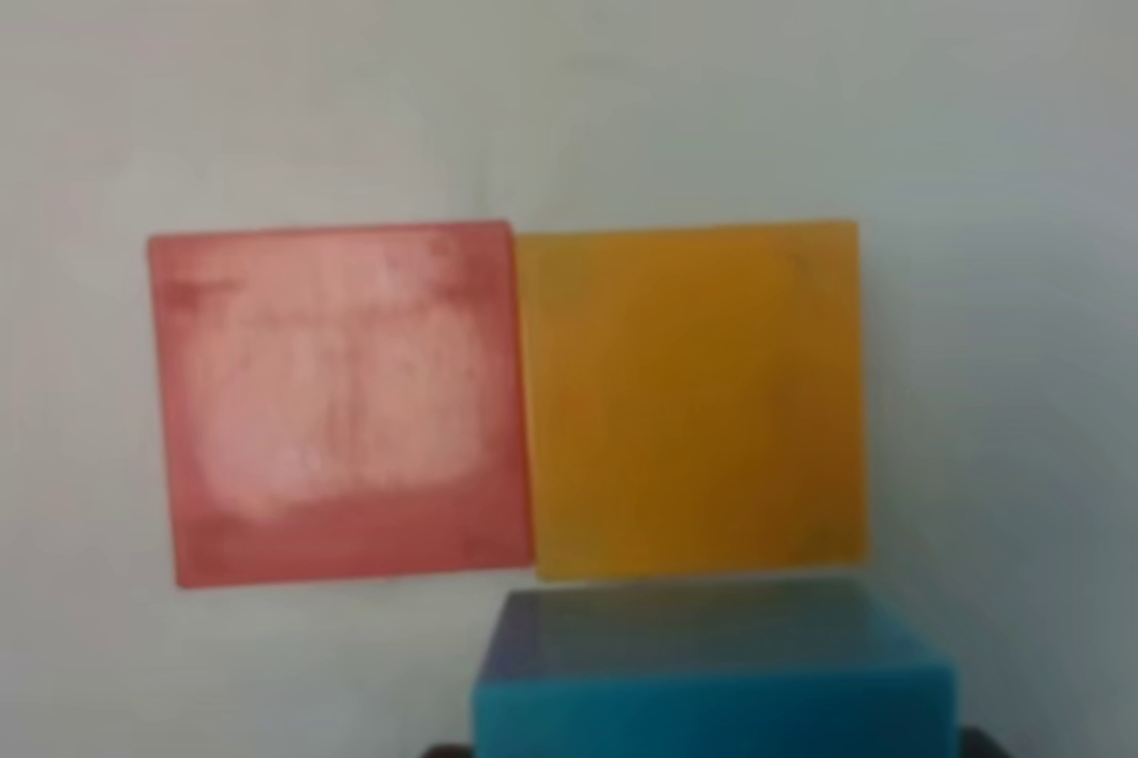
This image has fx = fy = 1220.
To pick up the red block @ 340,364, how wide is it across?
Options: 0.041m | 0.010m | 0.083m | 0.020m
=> 0.041m
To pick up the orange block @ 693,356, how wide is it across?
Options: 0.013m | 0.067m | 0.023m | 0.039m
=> 0.039m
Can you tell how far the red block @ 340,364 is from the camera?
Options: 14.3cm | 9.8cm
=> 14.3cm
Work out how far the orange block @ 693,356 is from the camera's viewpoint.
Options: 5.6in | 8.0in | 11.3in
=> 5.6in
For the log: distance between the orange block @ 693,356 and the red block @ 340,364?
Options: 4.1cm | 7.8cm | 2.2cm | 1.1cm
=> 4.1cm
